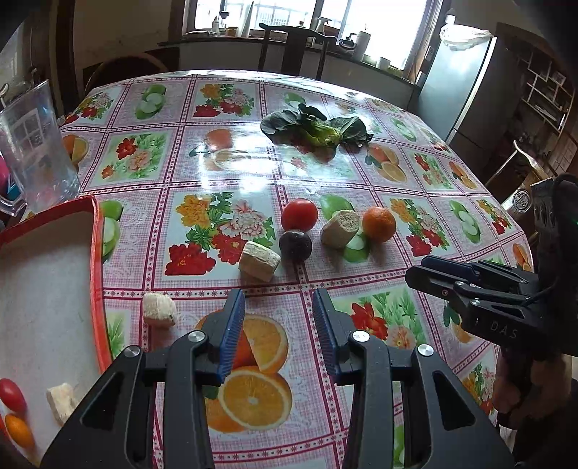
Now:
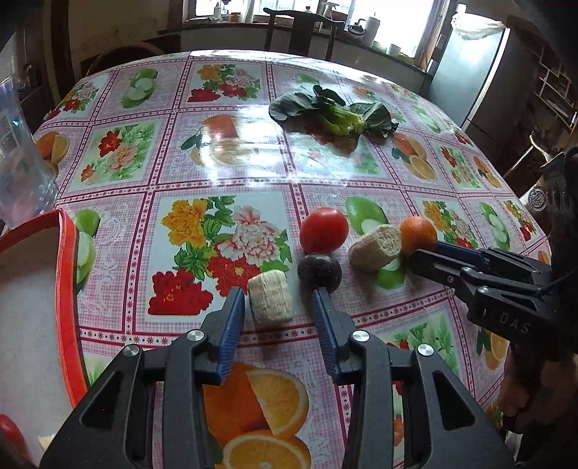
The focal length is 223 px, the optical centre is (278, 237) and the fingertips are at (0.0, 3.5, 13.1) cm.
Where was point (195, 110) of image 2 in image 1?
[200, 124]
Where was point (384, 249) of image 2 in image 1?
[344, 226]
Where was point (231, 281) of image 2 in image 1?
[229, 251]
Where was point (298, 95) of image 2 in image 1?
[286, 112]
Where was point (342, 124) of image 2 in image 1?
[320, 137]
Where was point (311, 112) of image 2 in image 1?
[296, 127]
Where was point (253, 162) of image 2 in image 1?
[247, 167]
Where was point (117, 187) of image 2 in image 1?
[137, 184]
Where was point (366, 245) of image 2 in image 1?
[330, 225]
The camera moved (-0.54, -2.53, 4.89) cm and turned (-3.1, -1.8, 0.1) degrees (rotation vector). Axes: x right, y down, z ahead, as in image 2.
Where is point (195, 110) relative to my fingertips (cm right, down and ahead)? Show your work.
Same point in image 1: (200, 124)
Lens distortion: too large to triangulate
Depth ≈ 21.9 cm
Right of the camera ≈ -9.7 cm
Down from the camera ≈ -14.8 cm
From the fingertips = (right, down, depth) - fingertips = (-9.7, -14.8, 21.9) - (0.0, 3.5, 13.1) = (-9.7, -18.3, 8.8) cm
Is that point where the fingertips would close? no
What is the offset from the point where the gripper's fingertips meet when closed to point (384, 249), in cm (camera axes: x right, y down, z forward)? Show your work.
Same point in image 1: (344, 226)
Lens distortion: small
Without the rotation = (344, 226) rotated by (3.1, 1.8, -0.1) degrees = (352, 214)
Parallax in y = 214 - 249 = -35 px
Pixels from centre = 214 - 237 = -23 px
Depth = (focal length × move down - pixels from centre × move ahead) / parallax = (223 × (-2.53) - (-23) × 4.89) / (-35) = (-564.19 - (-112.47)) / (-35) = -451.72 / (-35) = 12.9 cm
Right of the camera ≈ 6.7 cm
Down from the camera ≈ 0.8 cm
From the fingertips = (right, down, depth) - fingertips = (6.7, 0.8, 12.9) - (0.0, 3.5, 13.1) = (6.7, -2.7, -0.2) cm
Is that point where the fingertips would close? no
